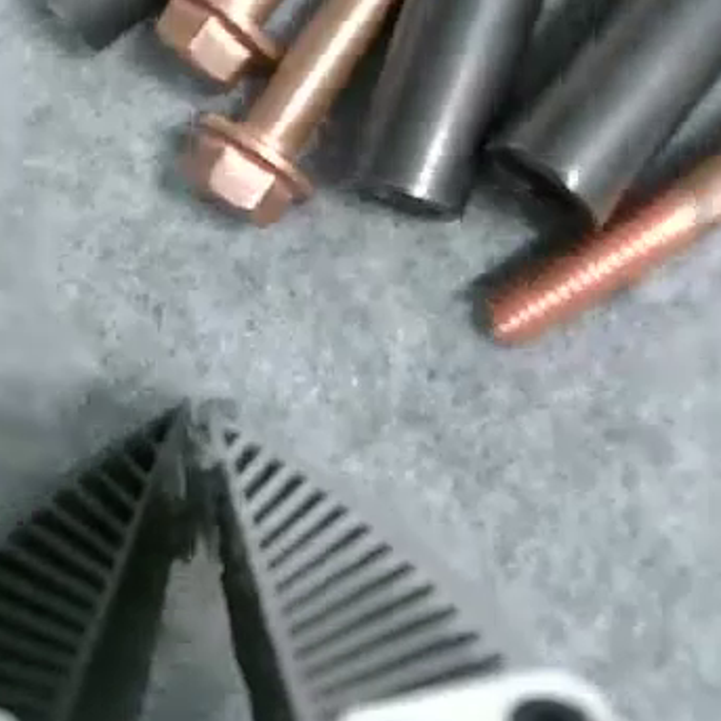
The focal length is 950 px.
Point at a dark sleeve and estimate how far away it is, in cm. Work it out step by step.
Pixel: (452, 72)
Edges: (387, 54), (501, 97)
Size in pixels = √((501 − 387)² + (97 − 54)²) = 122 px
Real size ≈ 1.6 cm
Depth = focal length × real size / size in pixels = 950 × 1.6 / 122 = 12.5 cm
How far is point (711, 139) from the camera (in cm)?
12.5
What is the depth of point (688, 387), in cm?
12.2
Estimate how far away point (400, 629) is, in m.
0.09
